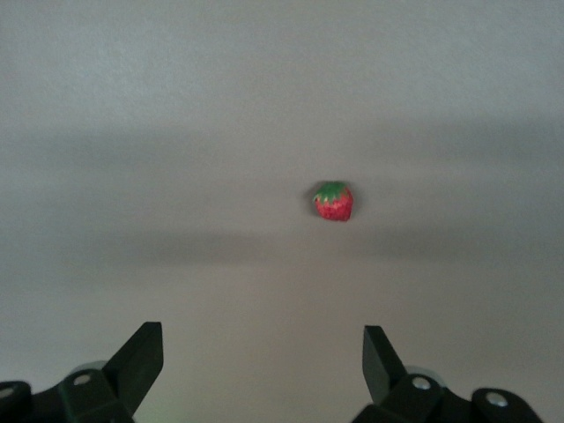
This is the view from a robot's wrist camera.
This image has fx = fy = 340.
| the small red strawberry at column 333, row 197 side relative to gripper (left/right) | Right |
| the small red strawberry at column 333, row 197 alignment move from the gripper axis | 0.049 meters right; 0.066 meters up |
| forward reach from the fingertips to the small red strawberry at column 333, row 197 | 0.117 meters |
